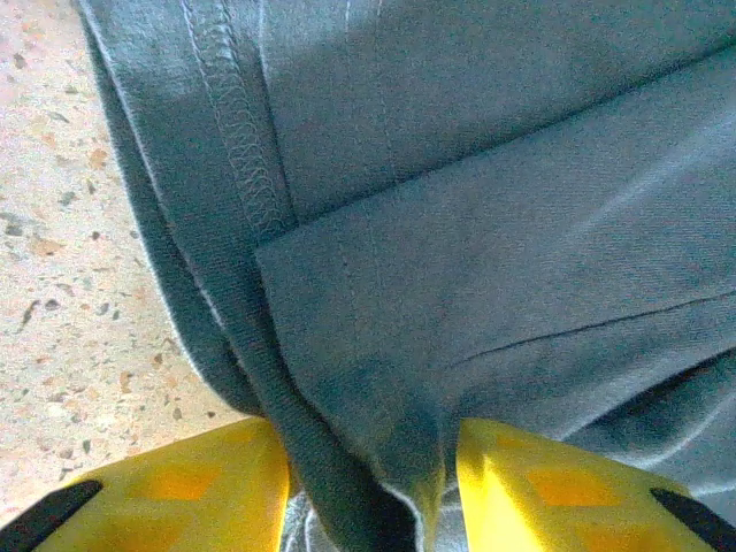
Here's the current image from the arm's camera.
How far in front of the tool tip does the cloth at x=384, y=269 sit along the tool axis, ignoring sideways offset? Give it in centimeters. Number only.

0.7

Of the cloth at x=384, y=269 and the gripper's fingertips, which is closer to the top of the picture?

The cloth at x=384, y=269

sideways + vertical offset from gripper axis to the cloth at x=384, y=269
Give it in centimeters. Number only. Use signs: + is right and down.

(0.2, -3.6)

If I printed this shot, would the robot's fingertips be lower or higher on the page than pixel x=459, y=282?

Lower

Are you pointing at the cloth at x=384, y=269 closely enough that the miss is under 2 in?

Yes

